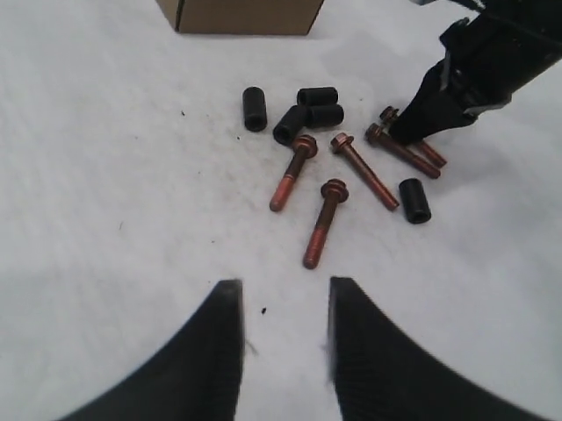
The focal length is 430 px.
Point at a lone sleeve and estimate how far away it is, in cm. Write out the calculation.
Pixel: (414, 200)
Opposite edges: (407, 179), (421, 223)
Size in the image = sqrt((421 - 407)^2 + (223 - 179)^2) = 46 px
True size ≈ 3.4 cm
Distance = focal length * true size / size in the image = 430 * 3.4 / 46 = 31.8 cm
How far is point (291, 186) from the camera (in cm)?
28.2
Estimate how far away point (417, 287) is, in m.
0.28
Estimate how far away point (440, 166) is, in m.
0.36
